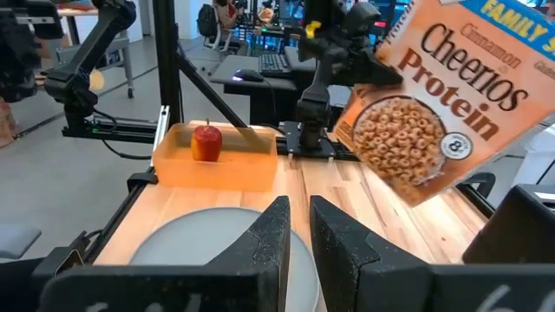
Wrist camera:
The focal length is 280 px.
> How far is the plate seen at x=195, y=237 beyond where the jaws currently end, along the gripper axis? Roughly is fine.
28 centimeters
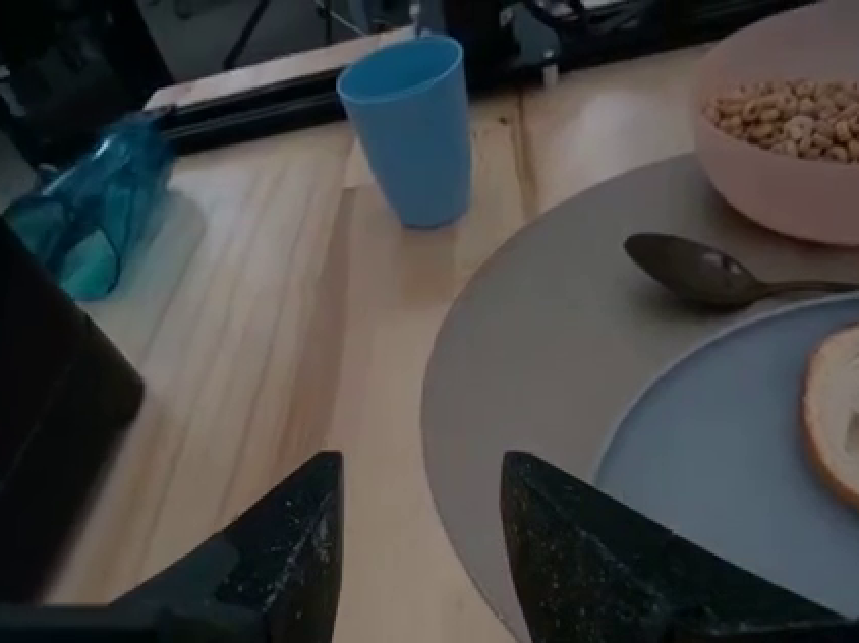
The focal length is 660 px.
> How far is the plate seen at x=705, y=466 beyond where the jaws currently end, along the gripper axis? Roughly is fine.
15 centimeters
